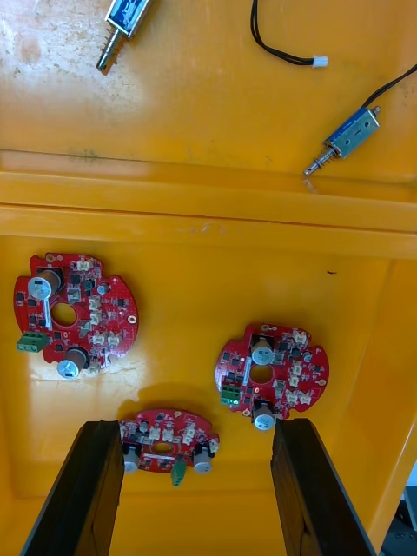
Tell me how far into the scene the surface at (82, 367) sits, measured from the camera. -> 249 mm.
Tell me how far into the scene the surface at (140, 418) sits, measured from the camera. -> 278 mm.
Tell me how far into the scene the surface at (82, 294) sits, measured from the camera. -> 238 mm.
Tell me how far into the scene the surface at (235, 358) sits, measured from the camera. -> 276 mm.
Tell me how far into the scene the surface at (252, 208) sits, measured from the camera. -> 171 mm.
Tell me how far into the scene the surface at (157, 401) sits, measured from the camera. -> 292 mm.
